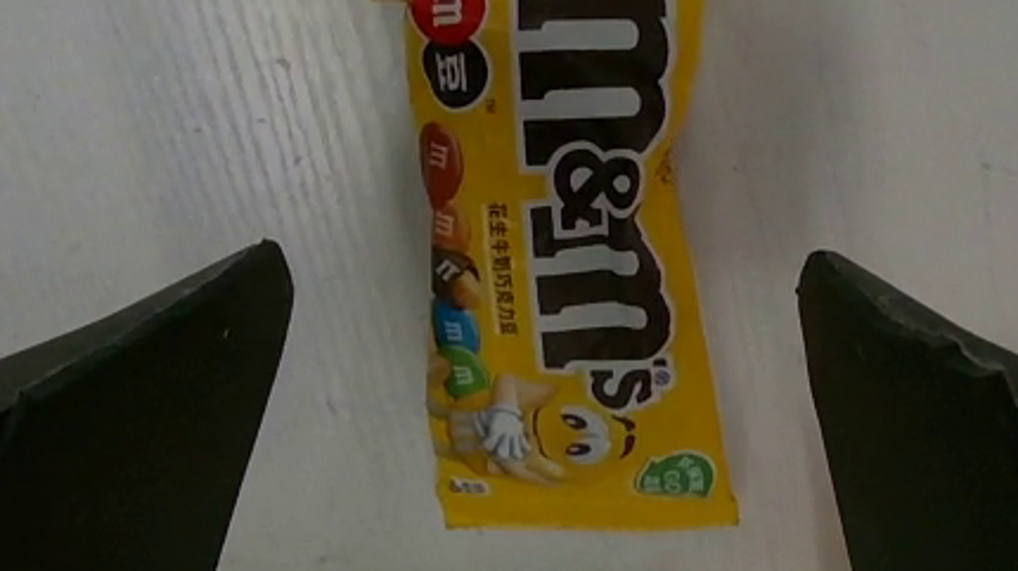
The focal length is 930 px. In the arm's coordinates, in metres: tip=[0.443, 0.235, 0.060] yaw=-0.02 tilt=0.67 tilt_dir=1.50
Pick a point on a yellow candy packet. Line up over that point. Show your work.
Yellow candy packet: pixel (550, 31)
Spot straight below the gripper: (541, 243)
Error right in the picture ~ 0.001 m
Error up in the picture ~ 0.036 m
Picture right, in the arm's axes = (cos(yaw), sin(yaw)) = (cos(-0.02), sin(-0.02)) = (1.000, -0.020)
Picture up, in the arm's axes = (-sin(yaw), cos(yaw)) = (0.020, 1.000)
Move = error right * picture right + error up * picture up = 0.001 * (1.000, -0.020) + 0.036 * (0.020, 1.000) = (0.002, 0.036) m
New position = tip + move = (0.443, 0.235) + (0.002, 0.036) = (0.445, 0.271) m
Distance to move = sqrt(0.002**2 + 0.036**2) = 0.036 m
Already lined up (within 0.02 m)? 0.036 >= 0.02, so no
